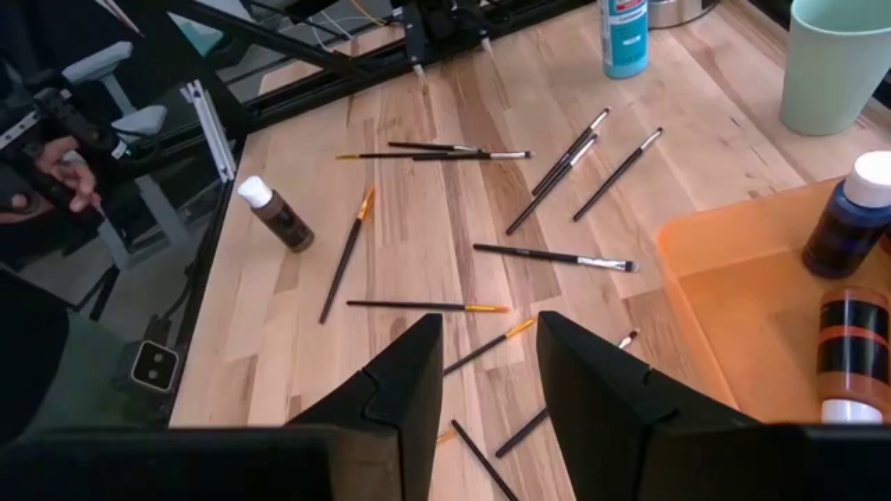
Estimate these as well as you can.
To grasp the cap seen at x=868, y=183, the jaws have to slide right.
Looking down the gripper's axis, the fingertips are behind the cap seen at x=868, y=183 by 16.7 centimetres.
